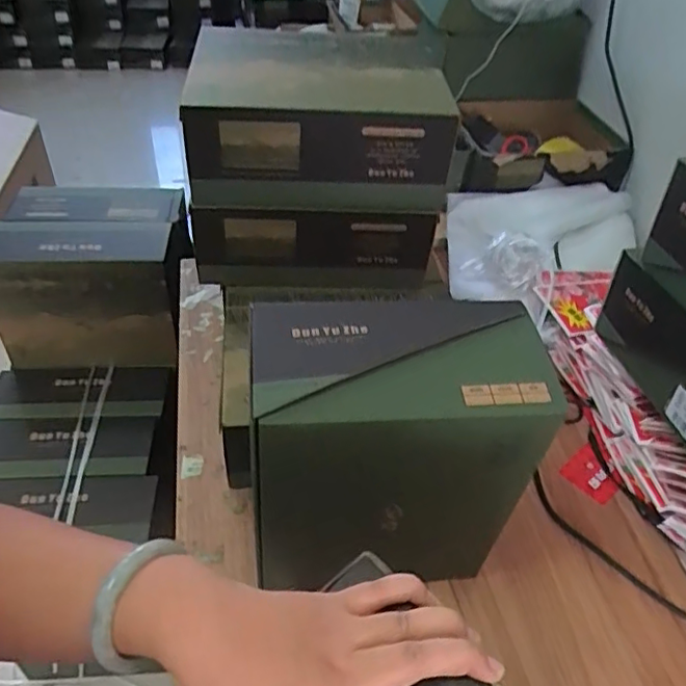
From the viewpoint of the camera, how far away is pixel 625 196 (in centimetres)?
123.9

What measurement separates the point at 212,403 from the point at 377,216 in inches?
13.64

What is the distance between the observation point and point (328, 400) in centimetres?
48.6

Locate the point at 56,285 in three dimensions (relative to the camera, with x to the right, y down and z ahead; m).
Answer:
(-0.517, -0.104, 1.121)

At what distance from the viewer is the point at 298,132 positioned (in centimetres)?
74.0

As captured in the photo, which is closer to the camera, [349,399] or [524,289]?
[349,399]

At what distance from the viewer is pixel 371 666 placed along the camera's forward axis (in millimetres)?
314

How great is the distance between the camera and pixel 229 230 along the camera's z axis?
0.821 metres

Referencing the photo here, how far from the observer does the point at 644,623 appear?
0.696 meters

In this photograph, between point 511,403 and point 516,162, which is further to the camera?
point 516,162

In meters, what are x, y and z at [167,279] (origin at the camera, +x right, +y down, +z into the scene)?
(-0.312, -0.114, 1.105)

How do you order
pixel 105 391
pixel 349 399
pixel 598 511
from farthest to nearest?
pixel 105 391
pixel 598 511
pixel 349 399

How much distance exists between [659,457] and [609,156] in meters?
0.707

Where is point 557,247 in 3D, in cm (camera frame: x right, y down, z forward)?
(41.2, -18.3, 119.1)

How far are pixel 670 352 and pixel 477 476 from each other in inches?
12.06

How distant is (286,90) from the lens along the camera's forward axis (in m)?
0.738

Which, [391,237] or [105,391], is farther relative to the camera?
[105,391]

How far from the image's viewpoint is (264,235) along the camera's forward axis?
824 millimetres

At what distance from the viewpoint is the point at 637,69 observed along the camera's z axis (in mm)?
1196

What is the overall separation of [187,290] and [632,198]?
0.877 m

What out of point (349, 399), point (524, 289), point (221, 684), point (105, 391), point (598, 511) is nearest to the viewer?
point (221, 684)

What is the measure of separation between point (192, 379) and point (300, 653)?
0.675 metres

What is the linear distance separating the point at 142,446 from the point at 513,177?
2.877ft
